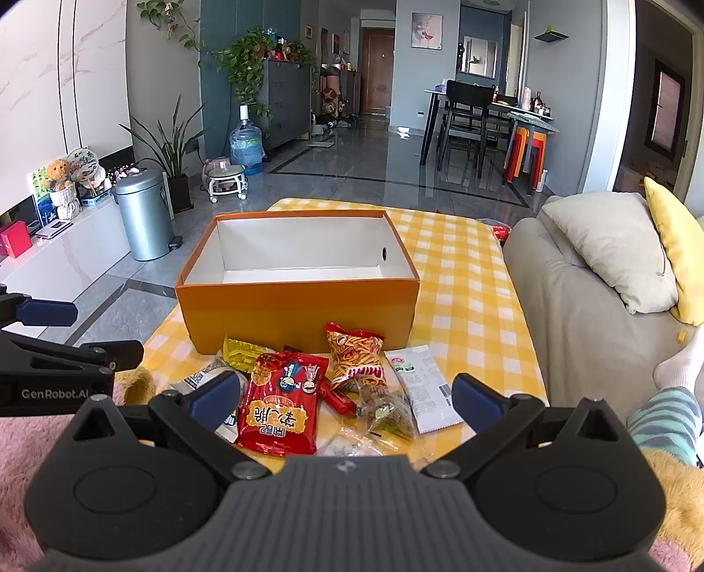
<question>whats closer to the camera the surface at x=163, y=284 or the surface at x=468, y=93
Return JSON.</question>
<answer>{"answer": "surface at x=163, y=284"}</answer>
<question>does the surface at x=113, y=306 exceed 0.7 metres in distance from the camera
Return JSON.</question>
<answer>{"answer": true}</answer>
<question>If I drew a straight line from the surface at x=113, y=306 to the surface at x=468, y=93, how long would it be? Report lengths in m. Round it. Return JSON.</question>
<answer>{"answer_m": 2.9}</answer>
